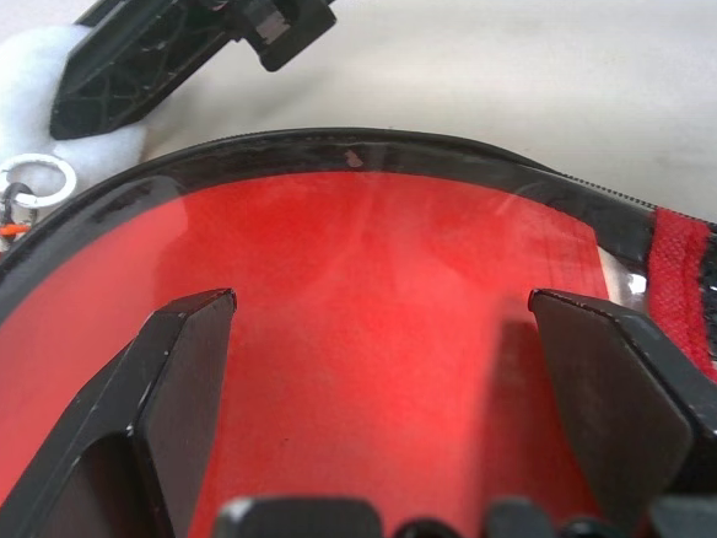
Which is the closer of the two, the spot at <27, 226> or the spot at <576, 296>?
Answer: spot at <576, 296>
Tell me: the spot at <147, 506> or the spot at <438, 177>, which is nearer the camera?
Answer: spot at <147, 506>
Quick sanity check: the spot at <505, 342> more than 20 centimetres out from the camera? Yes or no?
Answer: no
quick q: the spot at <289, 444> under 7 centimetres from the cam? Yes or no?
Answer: no
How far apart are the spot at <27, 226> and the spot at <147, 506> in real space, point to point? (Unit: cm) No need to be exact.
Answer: 11
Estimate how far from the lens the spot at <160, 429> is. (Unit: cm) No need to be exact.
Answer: 6
